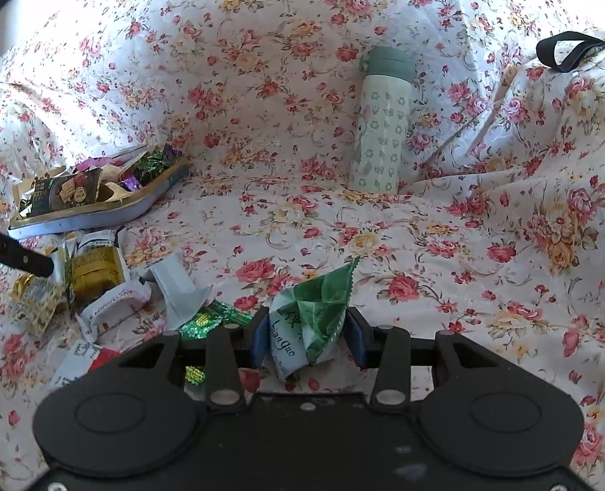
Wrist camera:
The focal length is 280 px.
Between pixel [270, 269] and pixel [220, 457], which is nearer the lens?
Pixel [220, 457]
Distance to pixel [319, 62] exceeds distance to pixel [472, 73] by how much, in cm?
7.2 centimeters
How far off is pixel [408, 470] from whoever took this picture, in cm?
3.6 centimeters
In this photo, does pixel [425, 94] lie less than 70 centimeters from the point the shot was taken from? Write 1 for yes and 0 for no.
1
What distance is pixel [210, 229] from the camera at, in cm?
26.1 centimeters
Taking depth into account, what's the distance between pixel [319, 62] and pixel [408, 470], in cm?
39.4 centimeters
